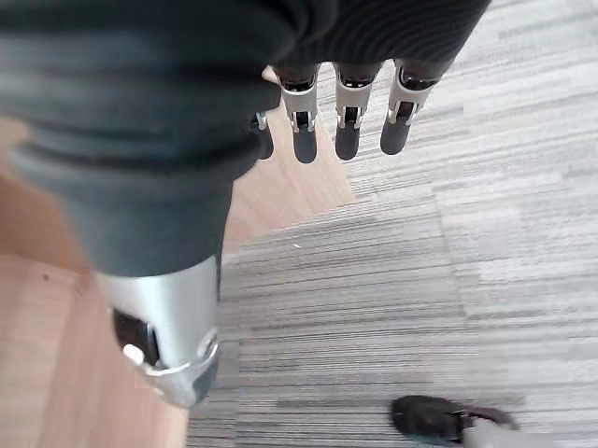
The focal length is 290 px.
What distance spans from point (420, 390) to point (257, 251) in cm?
41.2

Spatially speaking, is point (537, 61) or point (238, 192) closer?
point (238, 192)

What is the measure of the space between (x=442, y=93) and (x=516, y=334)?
0.528 metres

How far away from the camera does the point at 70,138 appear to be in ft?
0.160

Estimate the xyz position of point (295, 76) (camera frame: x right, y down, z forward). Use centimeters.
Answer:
(0.5, -7.1, 12.9)

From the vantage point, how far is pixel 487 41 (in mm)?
691

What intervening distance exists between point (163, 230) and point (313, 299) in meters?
0.567

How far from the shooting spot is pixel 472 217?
56.9 centimetres

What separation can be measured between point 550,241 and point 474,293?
162mm

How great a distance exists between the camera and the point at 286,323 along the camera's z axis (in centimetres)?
60.7

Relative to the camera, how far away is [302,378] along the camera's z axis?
56.5 cm

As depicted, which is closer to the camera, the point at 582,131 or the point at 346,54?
the point at 346,54

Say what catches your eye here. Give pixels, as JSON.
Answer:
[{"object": "grey striped carpet", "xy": [393, 299]}, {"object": "dark shoe", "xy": [431, 417]}]

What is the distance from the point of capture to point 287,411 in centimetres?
55.6

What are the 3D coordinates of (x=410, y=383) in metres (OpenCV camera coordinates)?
(0.217, 0.250, 0.510)

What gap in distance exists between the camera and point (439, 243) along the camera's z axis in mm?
570

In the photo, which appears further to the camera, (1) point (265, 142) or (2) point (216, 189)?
(1) point (265, 142)

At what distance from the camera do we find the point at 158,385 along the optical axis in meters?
0.081
